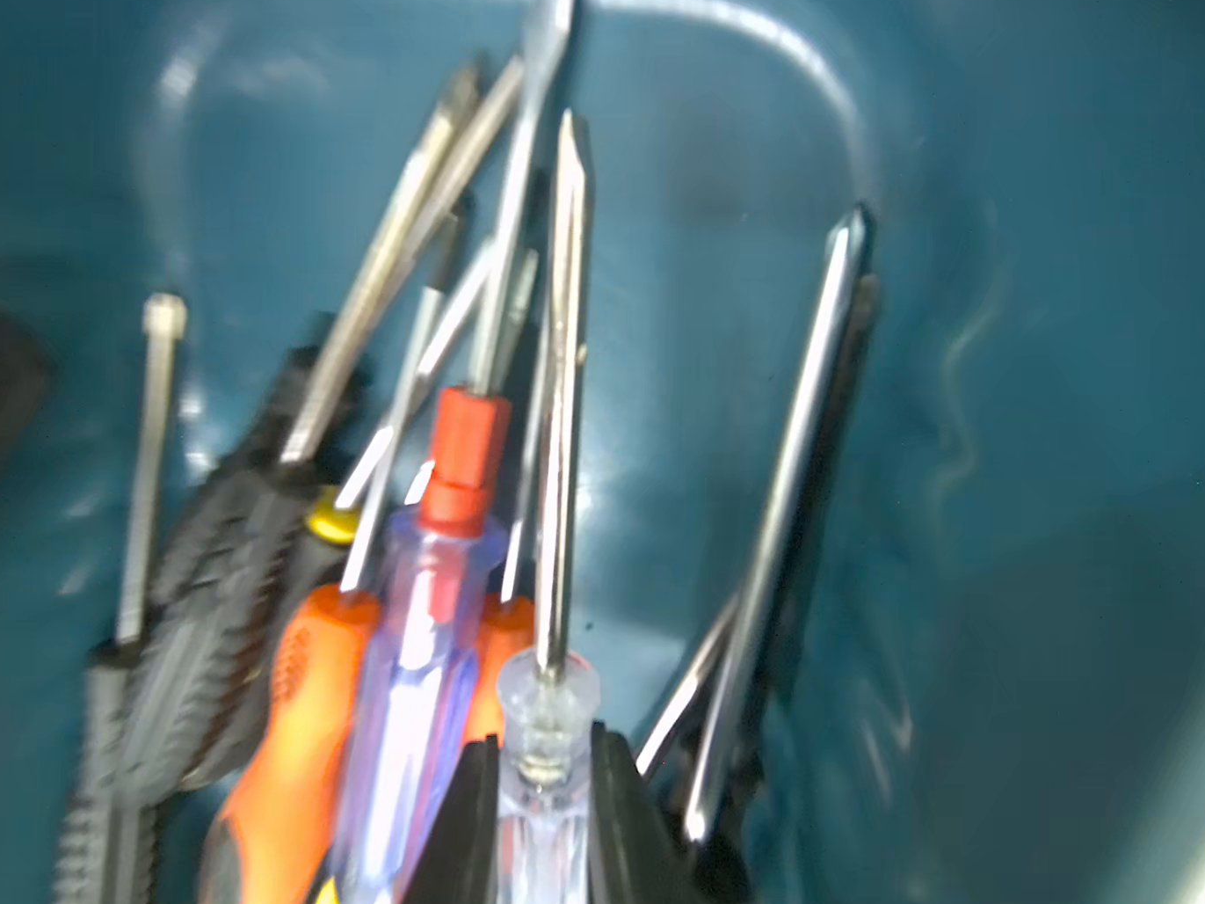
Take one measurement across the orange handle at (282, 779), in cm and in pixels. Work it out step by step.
Physical size ≈ 1.9 cm
Edges: (247, 767), (337, 798)
Size in the image = √((337 − 247)² + (798 − 767)²) = 95 px
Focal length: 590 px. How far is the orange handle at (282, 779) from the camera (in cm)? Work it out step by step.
Depth = focal length × physical size / size in the image = 590 × 1.9 / 95 = 11.8 cm
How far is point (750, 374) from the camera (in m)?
0.104
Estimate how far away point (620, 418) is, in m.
0.112
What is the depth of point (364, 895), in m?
0.114
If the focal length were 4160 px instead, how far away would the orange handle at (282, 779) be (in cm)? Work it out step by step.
Depth = focal length × physical size / size in the image = 4160 × 1.9 / 95 = 83.2 cm
